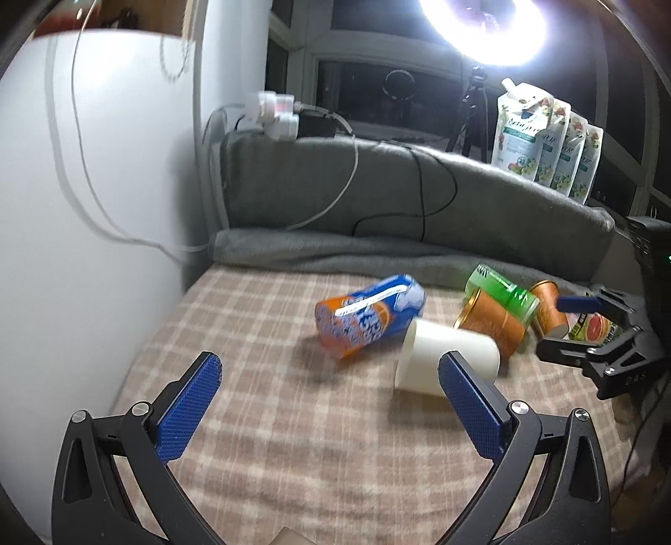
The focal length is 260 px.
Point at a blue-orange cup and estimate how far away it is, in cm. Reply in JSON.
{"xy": [367, 319], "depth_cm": 25.4}
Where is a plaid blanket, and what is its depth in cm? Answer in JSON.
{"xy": [273, 440], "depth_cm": 18.9}
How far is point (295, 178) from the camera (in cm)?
37.1
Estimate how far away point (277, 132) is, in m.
0.322
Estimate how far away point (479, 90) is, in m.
0.320
